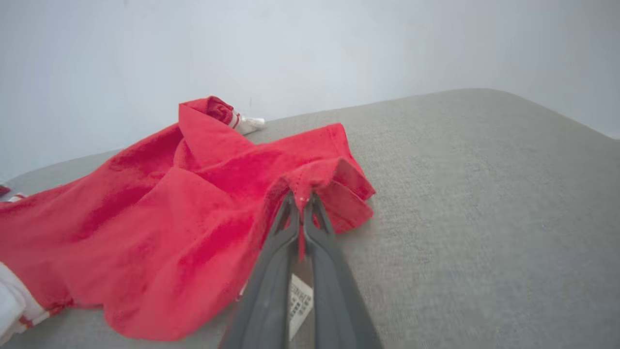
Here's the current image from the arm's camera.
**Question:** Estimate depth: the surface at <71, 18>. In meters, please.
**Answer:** 0.452 meters

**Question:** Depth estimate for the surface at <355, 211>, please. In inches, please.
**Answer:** 6.9 inches

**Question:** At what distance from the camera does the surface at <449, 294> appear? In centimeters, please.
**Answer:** 14.6 centimeters

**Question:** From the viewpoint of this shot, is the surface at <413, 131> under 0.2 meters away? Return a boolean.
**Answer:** false

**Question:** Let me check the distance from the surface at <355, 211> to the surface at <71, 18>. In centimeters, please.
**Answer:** 70.2 centimeters

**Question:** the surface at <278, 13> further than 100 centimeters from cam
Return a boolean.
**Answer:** false

